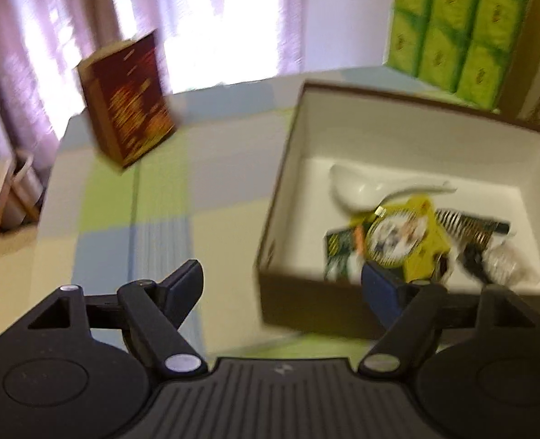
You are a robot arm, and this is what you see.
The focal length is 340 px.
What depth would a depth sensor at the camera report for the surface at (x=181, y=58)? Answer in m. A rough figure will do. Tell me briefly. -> It's roughly 1.32 meters from the lens.
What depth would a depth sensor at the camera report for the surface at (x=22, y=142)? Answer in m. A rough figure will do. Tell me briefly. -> It's roughly 1.28 meters from the lens.
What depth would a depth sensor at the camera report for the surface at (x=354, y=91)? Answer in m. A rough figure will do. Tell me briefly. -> It's roughly 0.36 meters from the lens.
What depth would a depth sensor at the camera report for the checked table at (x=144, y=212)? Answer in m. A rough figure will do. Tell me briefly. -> It's roughly 0.40 meters from the lens.
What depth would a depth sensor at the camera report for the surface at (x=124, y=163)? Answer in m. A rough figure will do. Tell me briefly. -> It's roughly 0.43 meters from the lens.
